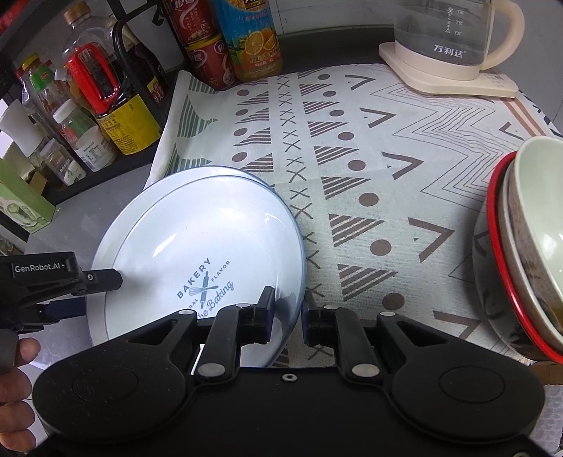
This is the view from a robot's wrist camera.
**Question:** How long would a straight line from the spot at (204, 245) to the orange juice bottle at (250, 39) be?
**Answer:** 29.6 centimeters

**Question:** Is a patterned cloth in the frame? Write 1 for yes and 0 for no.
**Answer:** 1

